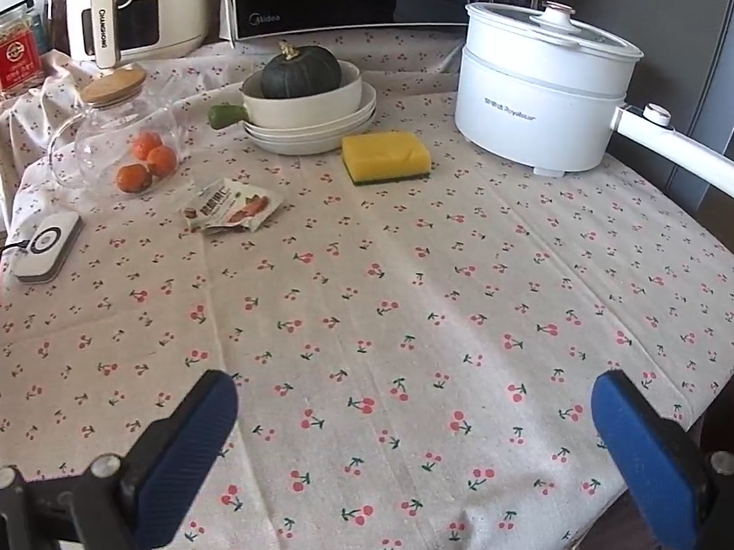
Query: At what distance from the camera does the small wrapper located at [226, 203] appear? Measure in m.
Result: Around 0.391m.
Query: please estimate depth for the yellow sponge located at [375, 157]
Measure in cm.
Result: Somewhere near 42.9cm.
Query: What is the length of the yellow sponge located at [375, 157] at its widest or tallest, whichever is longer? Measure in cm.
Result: About 9.1cm, I think.
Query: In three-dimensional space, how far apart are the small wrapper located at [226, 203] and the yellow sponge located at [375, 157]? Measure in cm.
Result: 16.0cm
